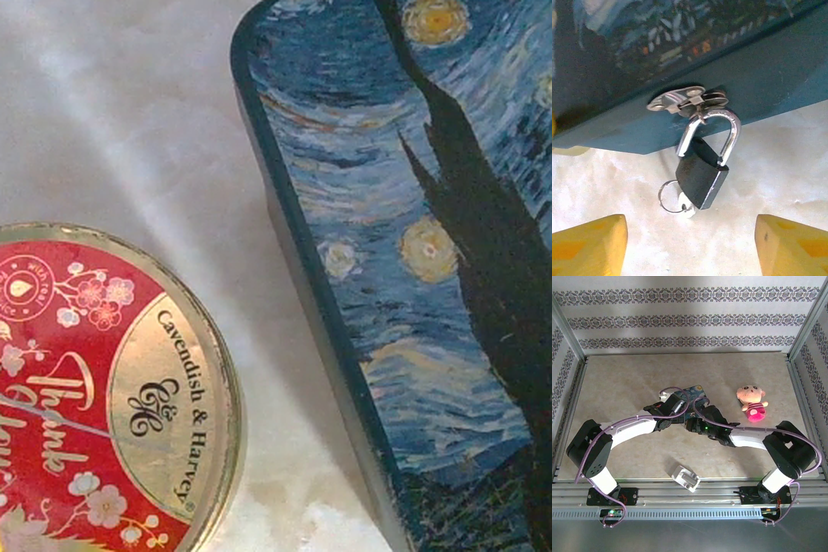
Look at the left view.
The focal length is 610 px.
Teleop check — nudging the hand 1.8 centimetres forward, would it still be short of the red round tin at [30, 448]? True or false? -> True
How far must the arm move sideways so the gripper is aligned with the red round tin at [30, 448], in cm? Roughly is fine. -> Left by 6 centimetres
